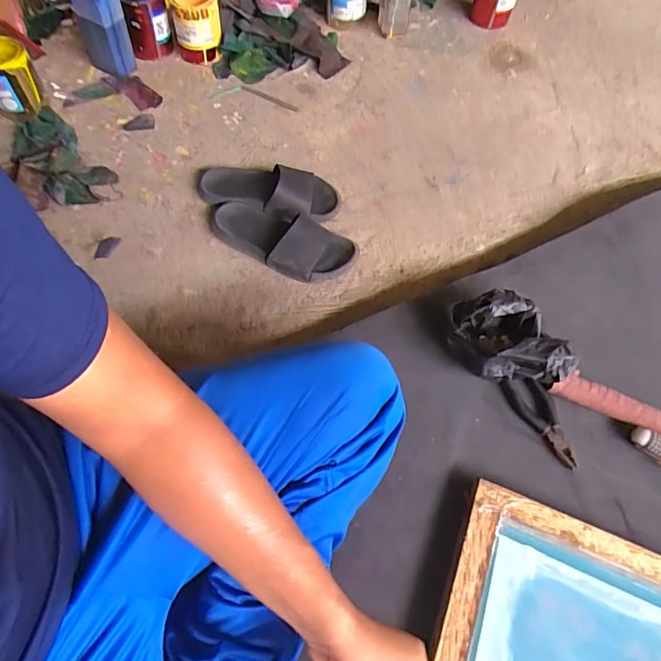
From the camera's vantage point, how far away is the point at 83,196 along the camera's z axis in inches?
33.58

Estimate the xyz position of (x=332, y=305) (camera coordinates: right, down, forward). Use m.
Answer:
(0.002, -0.045, 0.838)

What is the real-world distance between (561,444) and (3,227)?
0.717 meters

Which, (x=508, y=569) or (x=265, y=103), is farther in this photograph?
(x=265, y=103)

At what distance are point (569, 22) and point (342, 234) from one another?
0.928 m

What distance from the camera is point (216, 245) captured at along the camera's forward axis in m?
0.860

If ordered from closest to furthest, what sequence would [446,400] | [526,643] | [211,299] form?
[526,643] → [446,400] → [211,299]

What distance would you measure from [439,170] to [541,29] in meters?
0.600

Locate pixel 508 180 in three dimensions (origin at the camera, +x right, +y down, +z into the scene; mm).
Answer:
(368, -314, 991)

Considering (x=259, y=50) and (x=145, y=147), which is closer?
(x=145, y=147)

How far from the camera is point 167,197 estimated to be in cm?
90.0

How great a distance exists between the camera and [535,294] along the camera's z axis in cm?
83.5

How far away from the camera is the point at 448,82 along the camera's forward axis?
111.7 centimetres

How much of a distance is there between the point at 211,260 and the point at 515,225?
0.593m

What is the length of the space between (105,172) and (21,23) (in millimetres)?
441

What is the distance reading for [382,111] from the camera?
1068 mm

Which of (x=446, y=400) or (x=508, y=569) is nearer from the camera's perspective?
(x=508, y=569)

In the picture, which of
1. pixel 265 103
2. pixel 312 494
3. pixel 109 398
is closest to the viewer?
pixel 109 398

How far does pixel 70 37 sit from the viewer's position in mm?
1037

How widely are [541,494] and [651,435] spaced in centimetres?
18.2

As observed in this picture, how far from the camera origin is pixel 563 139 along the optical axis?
1.055 metres

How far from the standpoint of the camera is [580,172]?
1010 mm

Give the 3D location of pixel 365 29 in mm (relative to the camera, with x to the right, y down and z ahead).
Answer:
(85, -739, 1133)
